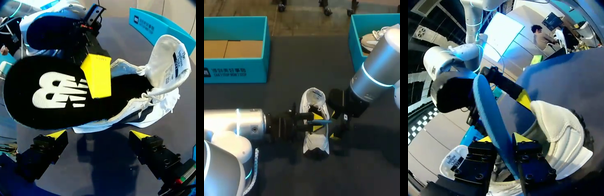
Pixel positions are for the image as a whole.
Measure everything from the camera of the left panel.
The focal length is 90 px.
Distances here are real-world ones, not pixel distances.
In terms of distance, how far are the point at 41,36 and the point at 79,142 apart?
8.68 inches

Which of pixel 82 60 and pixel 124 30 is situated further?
pixel 124 30

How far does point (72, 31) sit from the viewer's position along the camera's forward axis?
0.088m

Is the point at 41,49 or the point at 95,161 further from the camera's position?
the point at 95,161

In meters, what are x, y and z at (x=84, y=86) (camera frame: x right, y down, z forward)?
(-0.013, -0.011, 0.086)

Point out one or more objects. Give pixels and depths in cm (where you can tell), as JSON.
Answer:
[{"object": "insole", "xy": [52, 96]}, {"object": "white shoe", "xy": [166, 61], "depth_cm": 8.0}]

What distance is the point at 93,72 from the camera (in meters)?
0.077

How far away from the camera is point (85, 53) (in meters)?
0.080

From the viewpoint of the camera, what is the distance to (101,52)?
0.265 ft

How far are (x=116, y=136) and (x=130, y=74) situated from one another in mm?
135

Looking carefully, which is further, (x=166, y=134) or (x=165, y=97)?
(x=166, y=134)

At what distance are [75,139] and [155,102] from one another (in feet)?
0.618

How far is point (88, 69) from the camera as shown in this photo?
3.13 inches

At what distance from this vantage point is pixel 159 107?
13.5 centimetres

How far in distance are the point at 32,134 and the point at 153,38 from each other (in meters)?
0.608

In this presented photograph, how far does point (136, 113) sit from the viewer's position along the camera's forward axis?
4.85 inches

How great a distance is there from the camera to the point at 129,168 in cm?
14.0

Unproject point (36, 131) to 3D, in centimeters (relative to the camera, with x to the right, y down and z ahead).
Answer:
(-19.3, 10.2, 20.1)
